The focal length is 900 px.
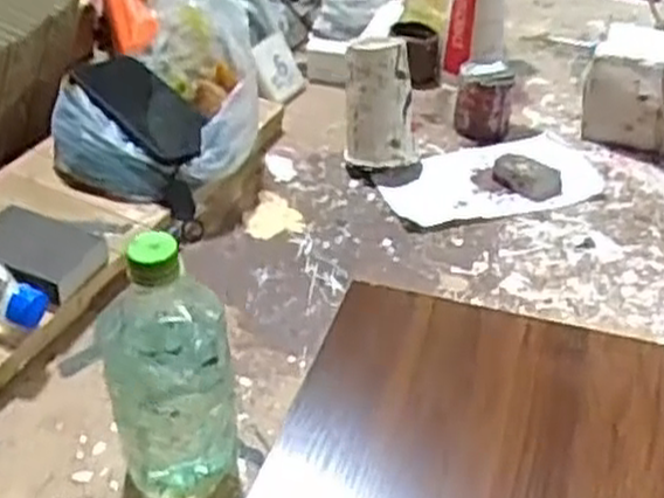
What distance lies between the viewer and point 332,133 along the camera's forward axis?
1.080 m

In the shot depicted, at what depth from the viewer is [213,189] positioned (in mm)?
934

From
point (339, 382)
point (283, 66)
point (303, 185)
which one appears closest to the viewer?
point (339, 382)

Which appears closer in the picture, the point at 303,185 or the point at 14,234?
the point at 14,234

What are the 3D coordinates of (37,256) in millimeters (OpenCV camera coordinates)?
(-270, 7, 838)

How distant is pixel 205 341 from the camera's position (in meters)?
0.576

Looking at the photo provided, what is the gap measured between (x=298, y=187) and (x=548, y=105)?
0.408 m

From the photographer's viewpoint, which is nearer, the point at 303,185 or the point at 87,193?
the point at 87,193

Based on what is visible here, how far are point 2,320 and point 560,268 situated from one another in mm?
517

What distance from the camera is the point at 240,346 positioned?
785mm

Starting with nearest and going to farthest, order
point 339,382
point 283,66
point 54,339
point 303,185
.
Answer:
point 339,382, point 54,339, point 303,185, point 283,66

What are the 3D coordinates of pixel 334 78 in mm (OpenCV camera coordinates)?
(4, -235, 1242)

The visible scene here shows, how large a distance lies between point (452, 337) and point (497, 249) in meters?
0.201

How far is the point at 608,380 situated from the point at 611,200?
0.359 metres

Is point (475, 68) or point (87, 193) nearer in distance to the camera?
point (87, 193)

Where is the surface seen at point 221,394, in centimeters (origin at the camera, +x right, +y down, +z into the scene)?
(-7.3, 9.7, 60.4)

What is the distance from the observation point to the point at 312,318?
813 millimetres

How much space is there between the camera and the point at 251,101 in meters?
0.970

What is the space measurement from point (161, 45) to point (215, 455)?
590 millimetres

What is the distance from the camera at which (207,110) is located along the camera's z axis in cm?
103.4

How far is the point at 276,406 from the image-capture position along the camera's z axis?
0.732m

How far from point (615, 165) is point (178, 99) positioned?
0.515 metres

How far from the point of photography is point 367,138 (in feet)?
3.252
